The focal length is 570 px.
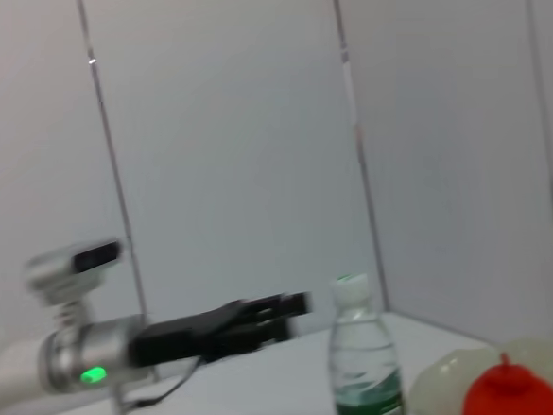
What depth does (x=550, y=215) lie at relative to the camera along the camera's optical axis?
0.62 m

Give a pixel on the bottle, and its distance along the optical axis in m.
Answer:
[364, 369], 0.460 m

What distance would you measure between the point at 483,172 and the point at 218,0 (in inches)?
19.07

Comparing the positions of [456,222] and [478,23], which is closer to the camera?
[478,23]

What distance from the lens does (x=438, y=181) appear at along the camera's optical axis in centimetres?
79.1

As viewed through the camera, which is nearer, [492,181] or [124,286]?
[492,181]

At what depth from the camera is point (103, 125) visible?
2.764ft

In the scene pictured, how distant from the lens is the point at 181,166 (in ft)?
2.88

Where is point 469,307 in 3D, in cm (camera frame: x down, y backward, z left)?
(13.7, -78.1, -26.4)

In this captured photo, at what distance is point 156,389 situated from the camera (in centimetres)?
83.0

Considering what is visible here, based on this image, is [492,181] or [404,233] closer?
[492,181]

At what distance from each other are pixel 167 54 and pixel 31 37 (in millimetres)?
186

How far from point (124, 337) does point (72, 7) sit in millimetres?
532

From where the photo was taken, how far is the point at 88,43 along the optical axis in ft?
2.75

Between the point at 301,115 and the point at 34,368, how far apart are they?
581mm

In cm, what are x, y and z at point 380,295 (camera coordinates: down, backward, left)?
(15.2, -98.8, -18.0)

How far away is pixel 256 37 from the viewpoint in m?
0.92

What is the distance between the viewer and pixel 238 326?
510 millimetres
